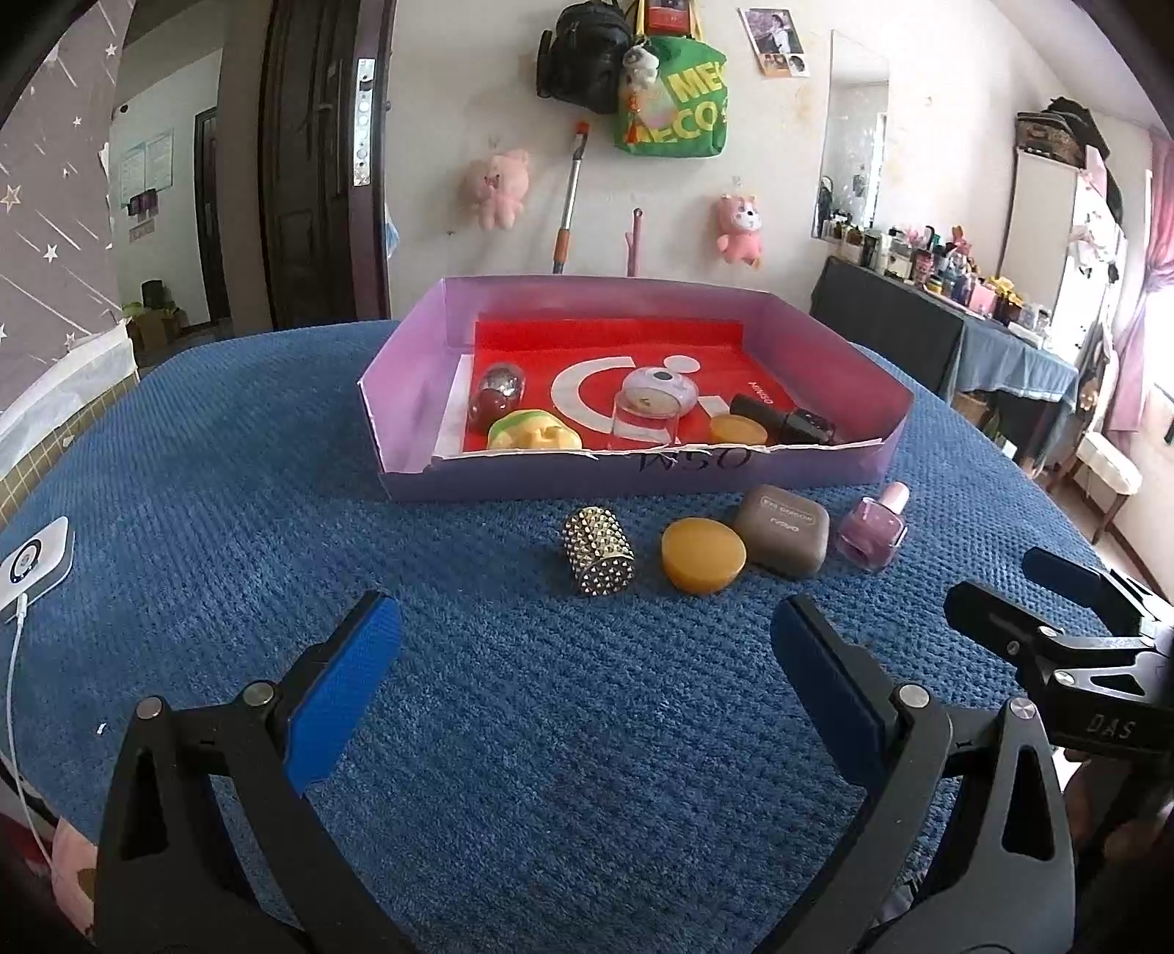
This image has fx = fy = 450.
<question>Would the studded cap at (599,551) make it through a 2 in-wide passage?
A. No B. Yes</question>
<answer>B.</answer>
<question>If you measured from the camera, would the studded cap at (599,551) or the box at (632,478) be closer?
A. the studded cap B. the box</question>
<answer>A.</answer>
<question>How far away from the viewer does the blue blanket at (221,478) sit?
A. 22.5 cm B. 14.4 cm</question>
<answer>A.</answer>
